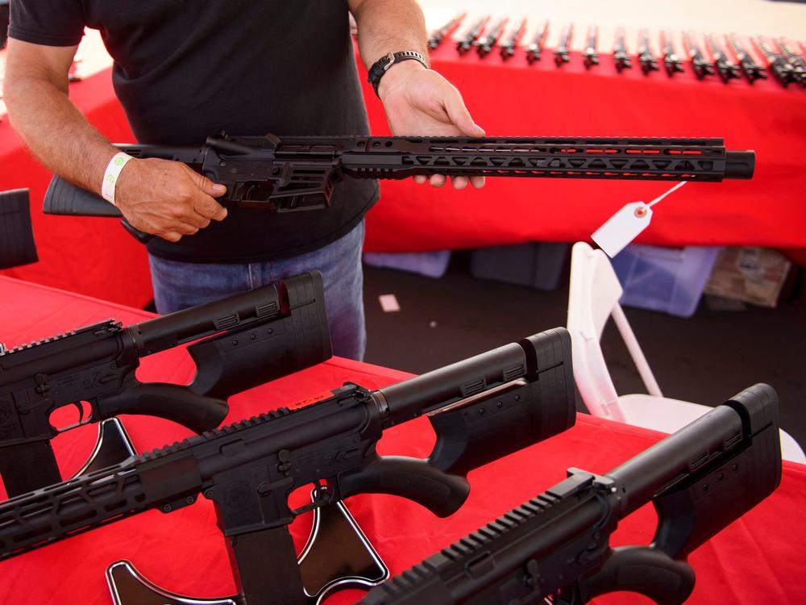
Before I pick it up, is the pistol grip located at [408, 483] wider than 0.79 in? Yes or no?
Yes.
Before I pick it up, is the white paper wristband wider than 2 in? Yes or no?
No.
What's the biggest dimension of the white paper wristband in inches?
2.6
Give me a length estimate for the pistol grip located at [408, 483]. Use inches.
5.6
